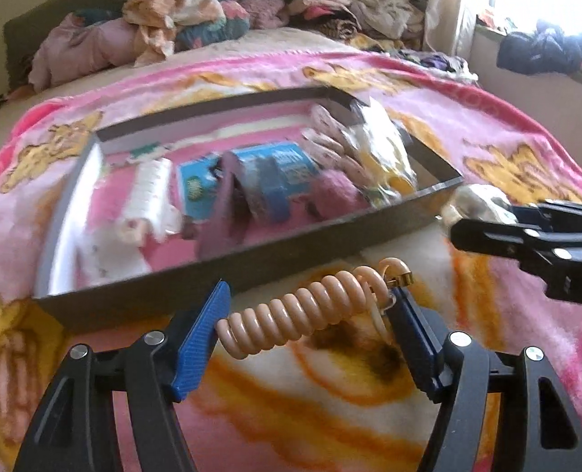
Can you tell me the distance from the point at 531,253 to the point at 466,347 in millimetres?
71

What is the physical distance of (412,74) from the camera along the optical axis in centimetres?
48.1

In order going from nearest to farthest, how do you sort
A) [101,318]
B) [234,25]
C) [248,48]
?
[101,318] < [248,48] < [234,25]

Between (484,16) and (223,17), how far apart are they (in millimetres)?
1634

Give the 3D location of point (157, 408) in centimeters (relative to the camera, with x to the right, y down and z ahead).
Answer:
(-3.1, 4.0, 5.0)

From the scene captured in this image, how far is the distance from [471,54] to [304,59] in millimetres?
1516

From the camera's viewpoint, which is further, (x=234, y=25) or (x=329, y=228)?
(x=234, y=25)

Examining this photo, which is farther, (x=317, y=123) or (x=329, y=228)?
(x=317, y=123)

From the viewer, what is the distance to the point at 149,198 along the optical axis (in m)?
0.16

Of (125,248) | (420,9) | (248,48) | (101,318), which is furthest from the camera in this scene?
(420,9)

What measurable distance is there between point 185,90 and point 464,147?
0.45m

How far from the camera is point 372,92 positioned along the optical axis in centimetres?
40.4

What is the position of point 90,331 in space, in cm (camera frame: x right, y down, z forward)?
(-12.4, 6.2, 13.2)

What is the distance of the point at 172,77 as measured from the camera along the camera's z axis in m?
0.47

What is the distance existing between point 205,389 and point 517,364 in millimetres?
133

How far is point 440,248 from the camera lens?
0.597 ft

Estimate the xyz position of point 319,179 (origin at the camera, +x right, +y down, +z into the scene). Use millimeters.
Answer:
(19, -38, 185)

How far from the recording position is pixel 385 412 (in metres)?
0.11

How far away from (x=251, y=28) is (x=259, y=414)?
5.414ft

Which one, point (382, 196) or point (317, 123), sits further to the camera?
point (317, 123)

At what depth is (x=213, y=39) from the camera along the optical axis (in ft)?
2.89

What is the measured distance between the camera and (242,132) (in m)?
0.29

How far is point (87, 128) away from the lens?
33.5cm
